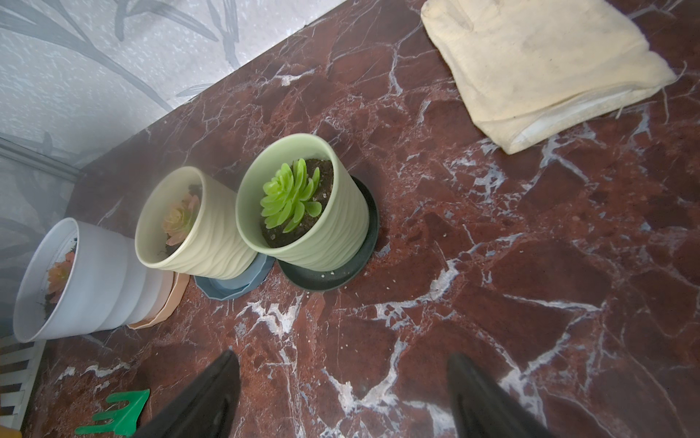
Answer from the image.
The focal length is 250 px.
depth of the green pot near column 329, row 227
A rough figure will do. Answer in a sentence.
Answer: Along the camera's viewing axis, the green pot near column 329, row 227 is 7 inches out.
Please determine how far apart the green pot near column 329, row 227 and the worktop near column 493, row 283 are. A rough figure will do. Answer in a sentence.
Answer: From the green pot near column 329, row 227 to the worktop near column 493, row 283 it is 6 inches.
How far into the scene is the spot at column 244, row 423, counting from the camera? A rough figure will do. Answer in a sentence.
Answer: The spot at column 244, row 423 appears at a camera distance of 10 inches.
Tell me how far into the scene the worktop near column 493, row 283 sits, measured from the camera. A rough figure will do. Answer in a sentence.
Answer: The scene depth at the worktop near column 493, row 283 is 8 inches.
Using depth, how far is the spot at column 244, row 423 from the spot at column 133, row 106? A rough figure will do. Answer in a sentence.
Answer: As the crow flies, the spot at column 244, row 423 to the spot at column 133, row 106 is 26 inches.
